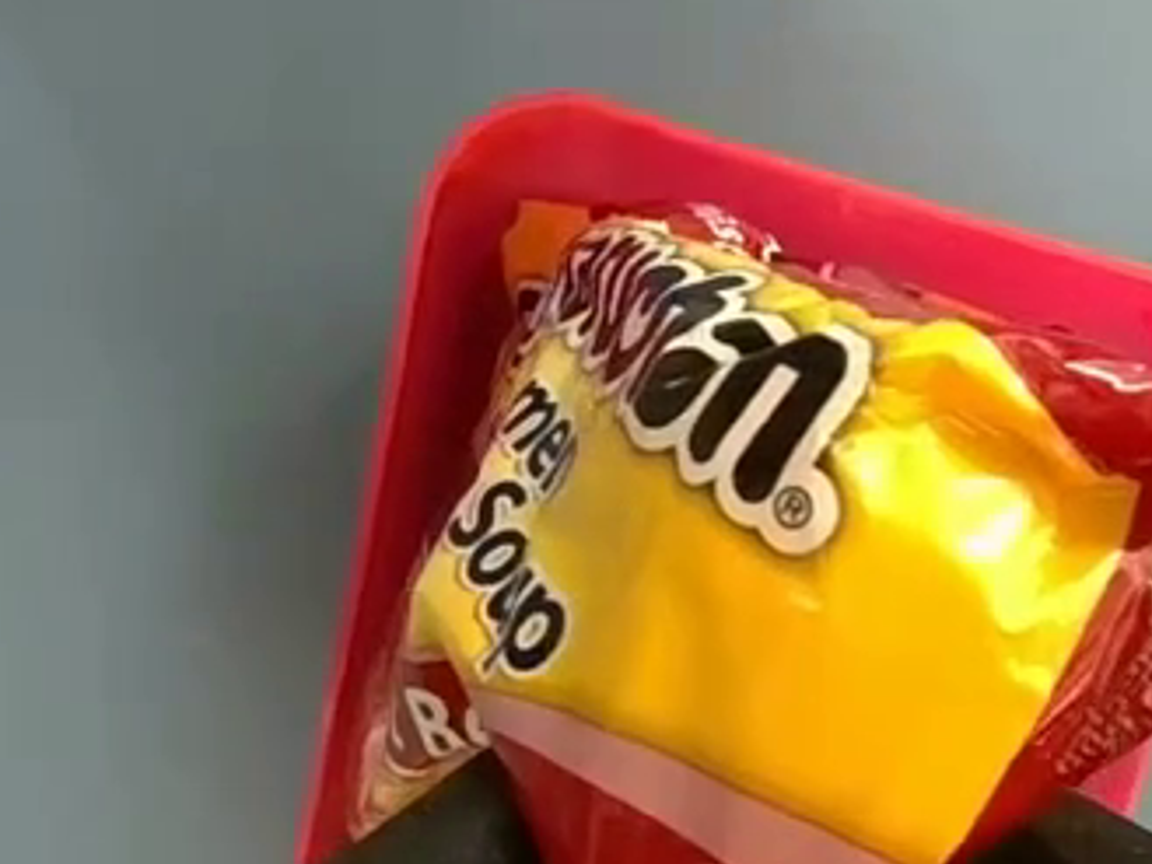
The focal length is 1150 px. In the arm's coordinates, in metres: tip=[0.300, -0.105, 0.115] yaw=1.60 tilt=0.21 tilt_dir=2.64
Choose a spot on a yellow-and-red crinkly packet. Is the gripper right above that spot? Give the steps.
Yellow-and-red crinkly packet: pixel (761, 575)
Spot straight below the gripper: (760, 797)
Gap right in the image: about -0.006 m
Gap up in the image: about 0.026 m
Image right, in the arm's axes = (cos(yaw), sin(yaw)) = (cos(1.60), sin(1.60)) = (-0.029, 1.000)
Image up, in the arm's axes = (-sin(yaw), cos(yaw)) = (-1.000, -0.029)
Move = gap right * image right + gap up * image up = -0.006 * (-0.029, 1.000) + 0.026 * (-1.000, -0.029) = (-0.026, -0.007) m
Target = tip + move = (0.300, -0.105) + (-0.026, -0.007) = (0.274, -0.112) m
Distance to move = sqrt((-0.026)^2 + (-0.007)^2) = 0.027 m
Lined up (within 0.02 m)? 0.027 >= 0.02, so no
